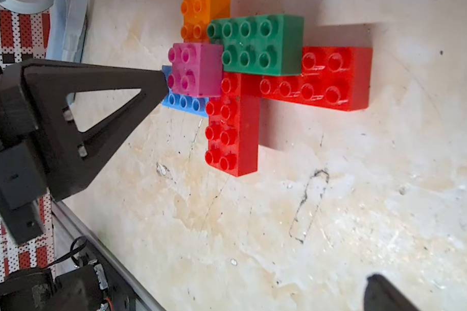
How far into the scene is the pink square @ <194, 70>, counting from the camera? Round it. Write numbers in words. Twenty-two centimetres.
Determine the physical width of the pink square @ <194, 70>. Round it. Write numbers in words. Three centimetres.
